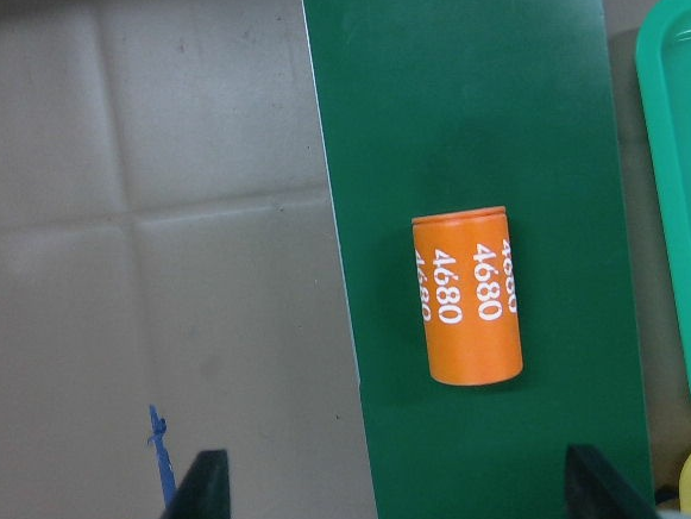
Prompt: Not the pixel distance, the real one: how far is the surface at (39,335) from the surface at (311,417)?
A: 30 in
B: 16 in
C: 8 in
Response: C

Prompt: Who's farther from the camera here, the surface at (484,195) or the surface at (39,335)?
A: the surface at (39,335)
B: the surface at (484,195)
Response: A

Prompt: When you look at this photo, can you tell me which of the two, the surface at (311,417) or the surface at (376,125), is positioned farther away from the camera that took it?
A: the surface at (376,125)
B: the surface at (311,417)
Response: B

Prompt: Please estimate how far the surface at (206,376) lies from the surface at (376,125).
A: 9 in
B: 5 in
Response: A

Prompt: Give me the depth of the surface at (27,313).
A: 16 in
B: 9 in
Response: A

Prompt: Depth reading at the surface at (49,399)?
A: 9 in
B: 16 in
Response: B

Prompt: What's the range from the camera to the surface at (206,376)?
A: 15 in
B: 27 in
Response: A

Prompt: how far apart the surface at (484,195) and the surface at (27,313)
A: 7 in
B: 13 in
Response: B

